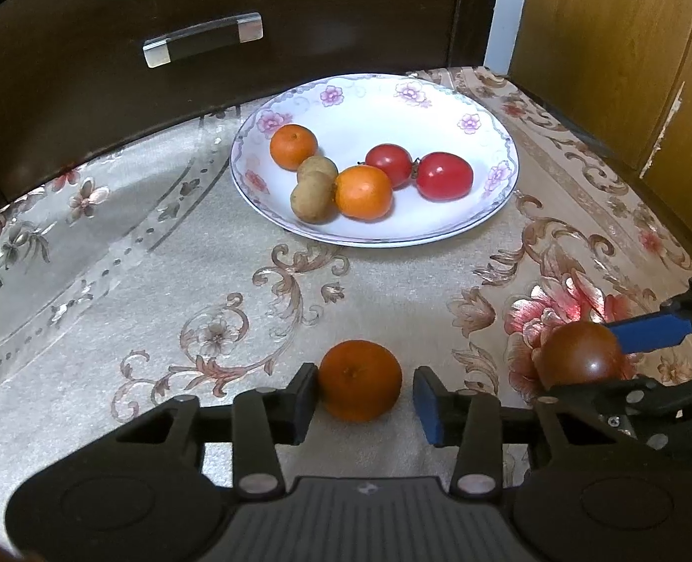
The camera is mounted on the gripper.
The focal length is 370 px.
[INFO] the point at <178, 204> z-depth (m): 0.24
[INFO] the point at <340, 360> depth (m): 0.15
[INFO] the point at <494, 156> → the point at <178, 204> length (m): 0.22
